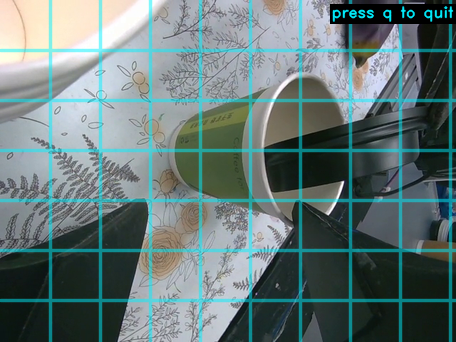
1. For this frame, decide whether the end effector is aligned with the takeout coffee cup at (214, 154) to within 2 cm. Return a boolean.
True
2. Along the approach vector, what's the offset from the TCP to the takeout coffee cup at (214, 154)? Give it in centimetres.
3.2 cm more.
